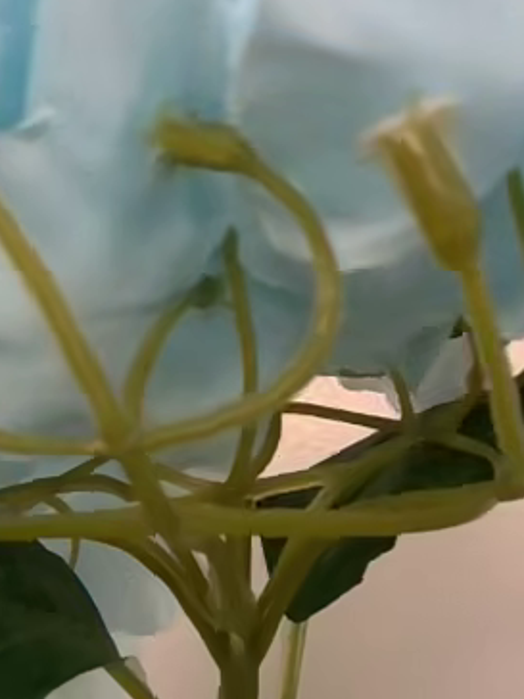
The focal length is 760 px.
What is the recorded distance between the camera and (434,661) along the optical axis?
29.4 centimetres

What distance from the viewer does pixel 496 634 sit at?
29.7cm

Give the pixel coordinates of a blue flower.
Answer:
(265, 68)

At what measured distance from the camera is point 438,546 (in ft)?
0.985

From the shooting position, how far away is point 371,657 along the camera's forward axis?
0.959 feet

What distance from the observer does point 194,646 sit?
11.36 inches
